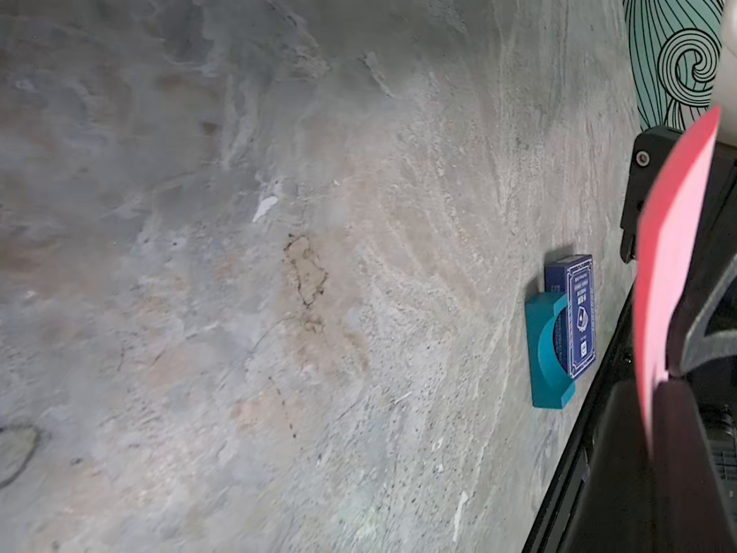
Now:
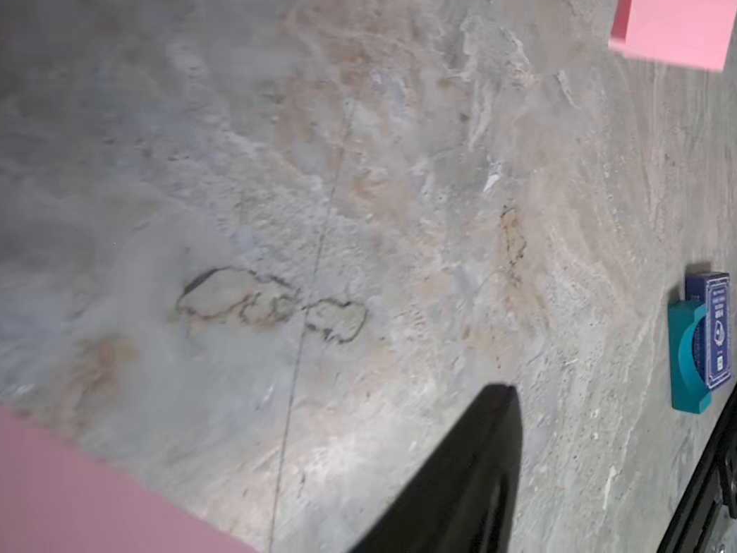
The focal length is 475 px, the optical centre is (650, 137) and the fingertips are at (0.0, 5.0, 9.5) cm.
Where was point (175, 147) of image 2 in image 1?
out of view
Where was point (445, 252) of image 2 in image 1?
[190, 315]
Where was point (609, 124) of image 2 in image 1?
[443, 112]
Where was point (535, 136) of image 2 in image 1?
[334, 139]
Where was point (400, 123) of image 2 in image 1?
[84, 148]
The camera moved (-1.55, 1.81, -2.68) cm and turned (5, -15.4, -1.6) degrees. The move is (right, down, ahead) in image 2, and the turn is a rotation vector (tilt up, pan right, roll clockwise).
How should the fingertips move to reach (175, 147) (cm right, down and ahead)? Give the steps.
Match in image 1: out of view, so can't triangulate
Depth by eye ≈ 14.0 cm
Right of the camera = (x - centre x) × depth / focal length = (175 - 650) × 14.0 / 475 = -14.0 cm
Down from the camera = (y - centre y) × depth / focal length = (147 - 137) × 14.0 / 475 = 0.3 cm
Offset = (right, down, depth) - fingertips = (-14.0, 0.3, 14.0) - (0.0, 5.0, 9.5) = (-14.0, -4.7, 4.5) cm
Would closing now pinch that exact spot? no
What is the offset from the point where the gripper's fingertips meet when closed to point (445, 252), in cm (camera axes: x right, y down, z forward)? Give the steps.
Match in image 1: (190, 315)
Lens distortion: small
Without the rotation = (190, 315) rotated by (-5, 15.4, 1.6) degrees = (376, 316)
Disparity in x = 376 - 445 = -69 px
Pixels from centre = 376 - 650 = -274 px
Depth = (focal length × move right - pixels from centre × move ahead) / disparity = (475 × (-1.55) - (-274) × (-2.68)) / (-69) = (-736.25 - 734.32) / (-69) = -1470.57 / (-69) = 21.3 cm
Right of the camera ≈ -9.2 cm
Down from the camera ≈ 4.8 cm
Offset = (right, down, depth) - fingertips = (-9.2, 4.8, 21.3) - (0.0, 5.0, 9.5) = (-9.2, -0.2, 11.8) cm
Would closing now pinch that exact spot? no
